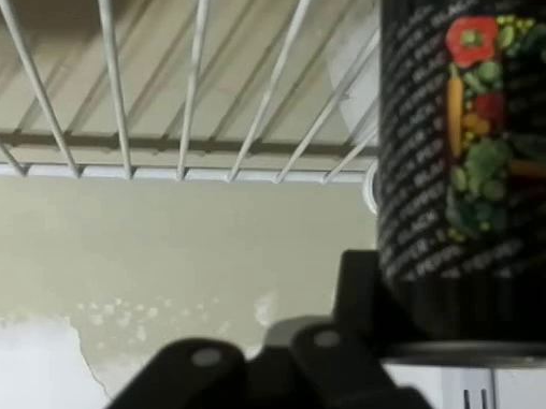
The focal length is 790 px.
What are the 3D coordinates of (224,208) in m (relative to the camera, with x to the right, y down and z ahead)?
(-0.026, 0.002, 0.431)

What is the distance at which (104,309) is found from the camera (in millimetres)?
413

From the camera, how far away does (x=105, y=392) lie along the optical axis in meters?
0.405

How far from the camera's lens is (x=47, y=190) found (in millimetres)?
421

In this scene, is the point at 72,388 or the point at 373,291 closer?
the point at 373,291

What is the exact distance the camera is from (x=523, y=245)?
0.132 metres

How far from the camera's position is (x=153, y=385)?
0.374 ft

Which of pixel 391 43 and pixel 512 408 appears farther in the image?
pixel 512 408

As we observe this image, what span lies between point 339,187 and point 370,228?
2.9cm

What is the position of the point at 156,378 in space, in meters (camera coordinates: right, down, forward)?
(-0.017, 0.025, 0.116)

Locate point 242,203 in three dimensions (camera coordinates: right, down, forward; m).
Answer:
(-0.016, -0.001, 0.432)

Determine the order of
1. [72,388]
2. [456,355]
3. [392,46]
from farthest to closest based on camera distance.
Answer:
[72,388], [392,46], [456,355]

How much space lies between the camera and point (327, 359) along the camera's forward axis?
12.0 centimetres

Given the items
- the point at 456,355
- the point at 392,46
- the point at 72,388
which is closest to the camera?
the point at 456,355

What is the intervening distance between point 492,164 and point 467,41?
0.024 meters

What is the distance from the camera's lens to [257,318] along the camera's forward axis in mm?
421

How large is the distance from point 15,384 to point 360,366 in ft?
1.064

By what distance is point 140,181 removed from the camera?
0.427 m

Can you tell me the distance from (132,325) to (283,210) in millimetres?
100

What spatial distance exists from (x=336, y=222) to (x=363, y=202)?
2.0 cm

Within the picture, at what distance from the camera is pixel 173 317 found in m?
0.416

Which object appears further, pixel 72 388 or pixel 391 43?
pixel 72 388

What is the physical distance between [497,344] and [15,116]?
0.275 meters
